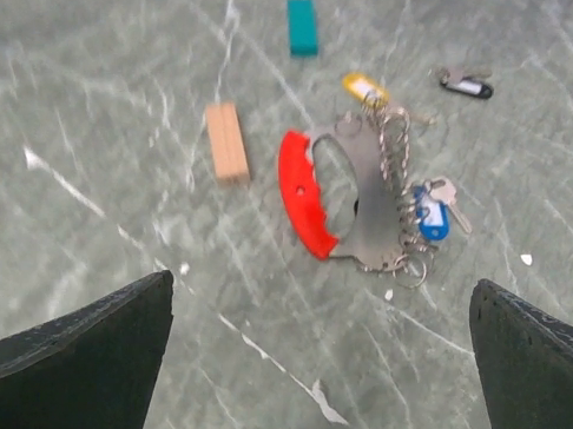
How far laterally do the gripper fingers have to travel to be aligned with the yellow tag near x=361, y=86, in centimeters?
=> Roughly 2.1 centimeters right for the yellow tag near x=361, y=86.
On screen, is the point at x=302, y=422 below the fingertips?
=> Yes.
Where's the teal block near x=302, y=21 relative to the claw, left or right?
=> Left.
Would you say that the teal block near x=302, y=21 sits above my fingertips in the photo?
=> Yes.
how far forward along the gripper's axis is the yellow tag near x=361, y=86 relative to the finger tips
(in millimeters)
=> 300 millimeters along the approach axis.
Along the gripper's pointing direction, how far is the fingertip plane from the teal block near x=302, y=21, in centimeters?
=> Still 37.3 centimeters.
